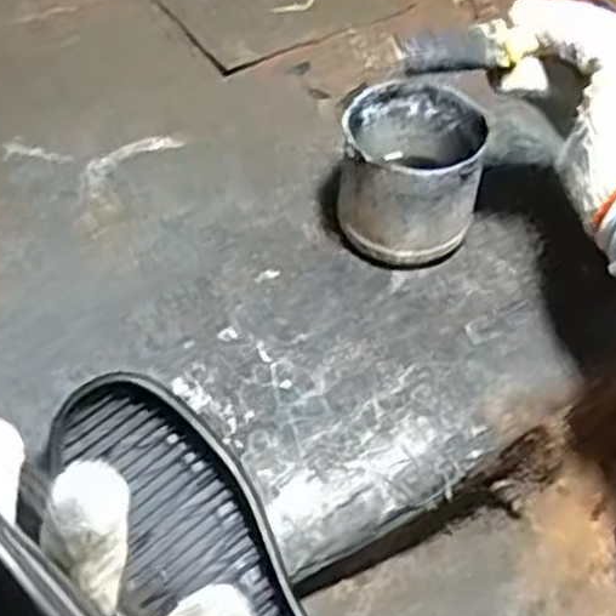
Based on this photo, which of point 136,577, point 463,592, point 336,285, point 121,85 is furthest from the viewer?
point 121,85

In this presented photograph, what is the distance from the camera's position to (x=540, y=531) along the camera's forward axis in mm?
581

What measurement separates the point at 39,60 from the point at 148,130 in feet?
0.402

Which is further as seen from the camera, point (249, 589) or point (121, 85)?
point (121, 85)

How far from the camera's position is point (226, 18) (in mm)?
748

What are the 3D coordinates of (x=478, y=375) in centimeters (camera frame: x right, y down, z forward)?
(10.6, 4.2, 54.2)

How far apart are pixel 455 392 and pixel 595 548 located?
15.5 cm

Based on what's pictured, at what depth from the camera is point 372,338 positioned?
55.9cm

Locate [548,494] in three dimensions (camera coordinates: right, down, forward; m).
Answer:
(0.167, 0.129, 0.601)

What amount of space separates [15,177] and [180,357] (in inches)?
7.74

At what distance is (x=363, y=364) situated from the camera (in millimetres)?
548

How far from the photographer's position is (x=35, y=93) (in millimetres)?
692

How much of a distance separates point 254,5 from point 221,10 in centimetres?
2.9

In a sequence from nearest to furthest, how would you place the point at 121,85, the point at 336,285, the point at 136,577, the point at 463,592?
the point at 136,577 → the point at 463,592 → the point at 336,285 → the point at 121,85

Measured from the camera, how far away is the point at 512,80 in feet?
1.617

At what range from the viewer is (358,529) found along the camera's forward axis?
1.640 ft

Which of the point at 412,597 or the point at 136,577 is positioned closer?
the point at 136,577

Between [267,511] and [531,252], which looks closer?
[267,511]

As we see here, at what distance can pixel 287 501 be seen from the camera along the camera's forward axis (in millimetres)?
494

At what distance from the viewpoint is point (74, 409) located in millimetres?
488

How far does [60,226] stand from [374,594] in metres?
0.320

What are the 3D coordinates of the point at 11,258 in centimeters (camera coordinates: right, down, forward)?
(-19.3, -3.2, 59.8)

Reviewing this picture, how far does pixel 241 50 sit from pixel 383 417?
0.347 m
